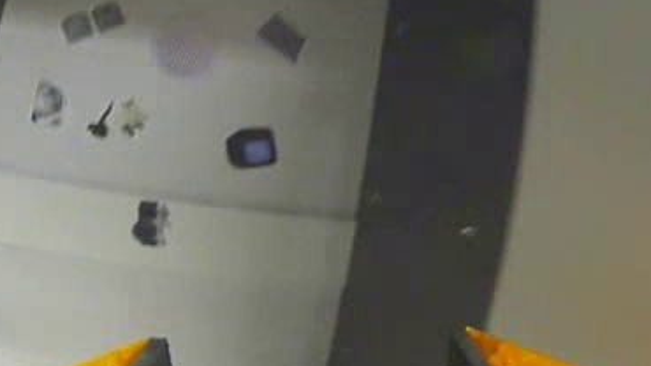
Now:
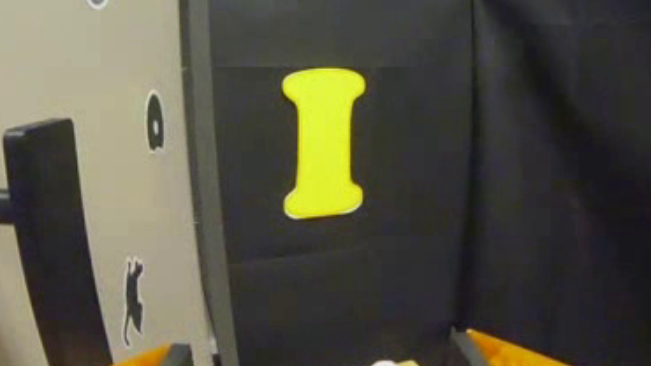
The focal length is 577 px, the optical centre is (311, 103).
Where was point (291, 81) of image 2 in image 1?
hidden
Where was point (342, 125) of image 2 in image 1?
hidden
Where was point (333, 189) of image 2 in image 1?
hidden
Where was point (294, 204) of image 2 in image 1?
hidden
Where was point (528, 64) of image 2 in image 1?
out of view
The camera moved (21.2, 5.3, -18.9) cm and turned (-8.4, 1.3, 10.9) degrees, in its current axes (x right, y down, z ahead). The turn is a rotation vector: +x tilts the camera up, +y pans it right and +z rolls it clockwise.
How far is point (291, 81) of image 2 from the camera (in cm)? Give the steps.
In image 1: hidden, so can't triangulate
Depth by eye ≈ 104.8 cm
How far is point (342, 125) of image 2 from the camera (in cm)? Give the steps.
In image 1: hidden, so can't triangulate
Depth by eye ≈ 109.2 cm
